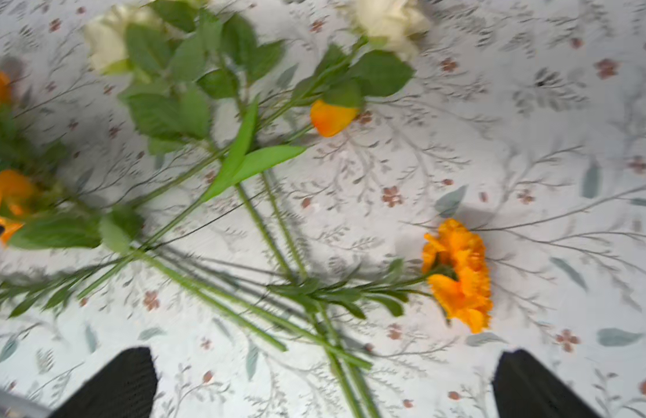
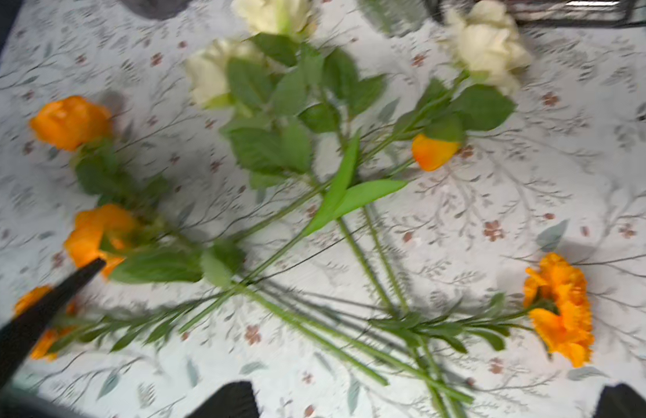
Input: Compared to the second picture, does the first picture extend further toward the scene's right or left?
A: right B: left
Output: A
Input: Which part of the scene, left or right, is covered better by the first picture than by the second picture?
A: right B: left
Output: A
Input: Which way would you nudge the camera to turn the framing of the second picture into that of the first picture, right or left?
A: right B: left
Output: A
